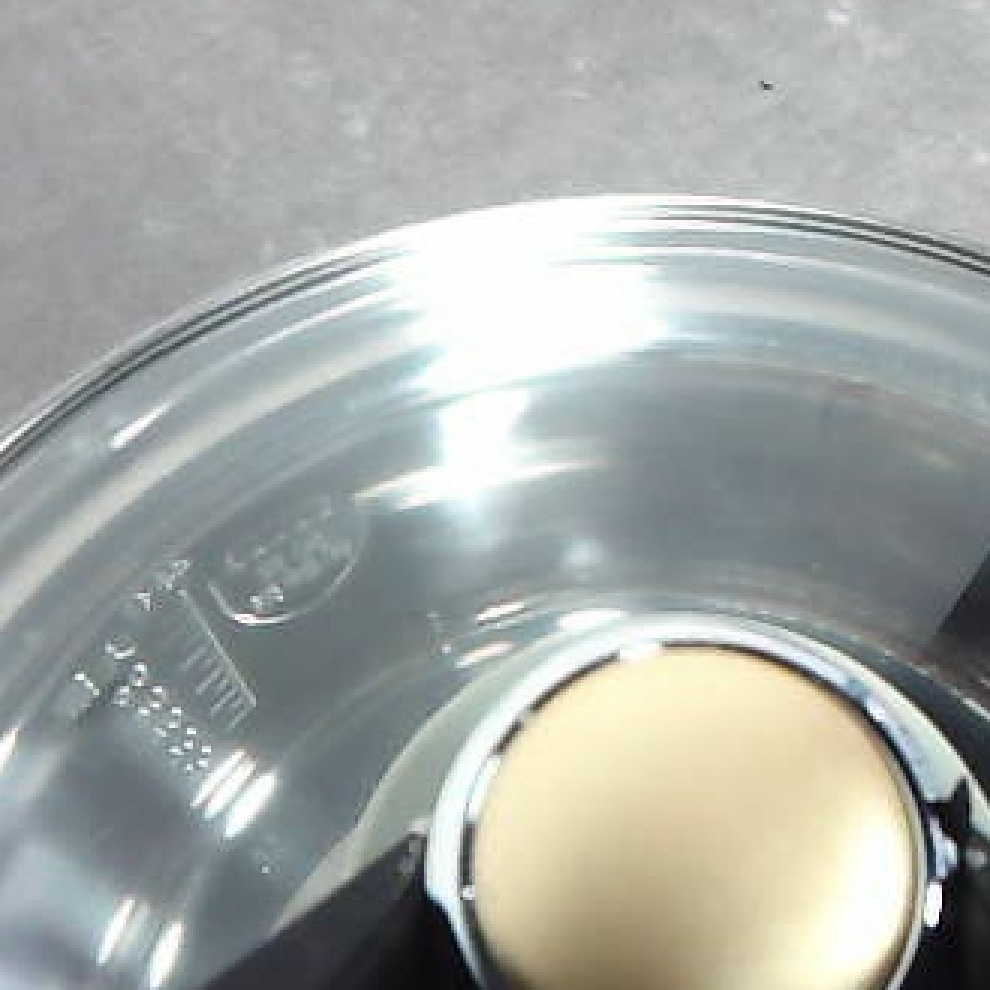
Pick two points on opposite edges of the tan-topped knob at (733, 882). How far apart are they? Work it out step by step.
Physical span ≈ 3.6 cm
Edge pixels: (485, 789), (908, 948)
Apparent span = √((908 - 485)² + (948 - 789)²) = 452 px
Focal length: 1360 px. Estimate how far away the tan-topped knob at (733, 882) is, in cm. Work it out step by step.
Distance = focal length × physical span / apparent span = 1360 × 3.6 / 452 = 10.8 cm
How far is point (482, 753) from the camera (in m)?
0.113
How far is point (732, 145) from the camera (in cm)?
41.5
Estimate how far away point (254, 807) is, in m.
0.215
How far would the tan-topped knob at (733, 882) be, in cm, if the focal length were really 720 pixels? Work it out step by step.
Distance = focal length × physical span / apparent span = 720 × 3.6 / 452 = 5.7 cm
